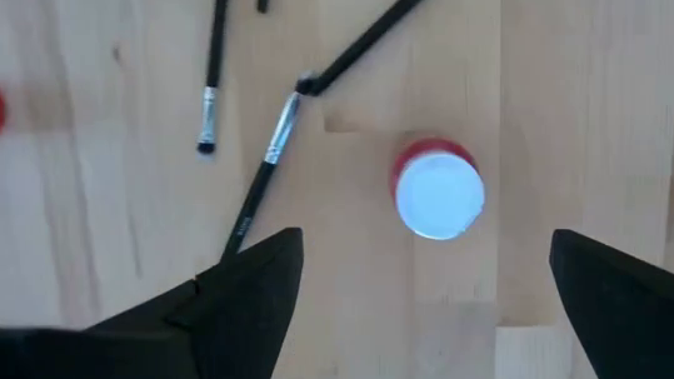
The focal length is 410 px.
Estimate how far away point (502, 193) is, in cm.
22.4
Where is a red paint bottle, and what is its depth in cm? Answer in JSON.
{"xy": [435, 190], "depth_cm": 12.4}
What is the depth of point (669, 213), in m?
0.22
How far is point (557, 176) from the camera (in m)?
0.22
